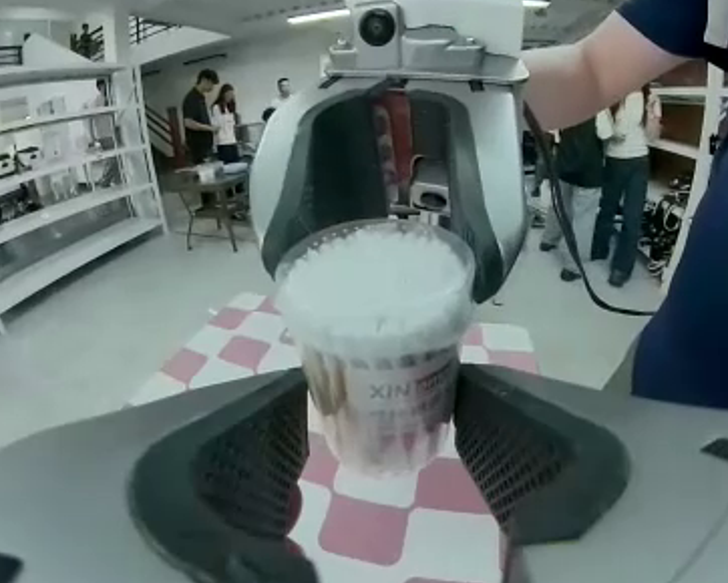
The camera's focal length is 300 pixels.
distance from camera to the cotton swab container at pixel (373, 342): 7cm
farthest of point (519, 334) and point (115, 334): Point (115, 334)
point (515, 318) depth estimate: 180cm
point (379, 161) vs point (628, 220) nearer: Point (379, 161)
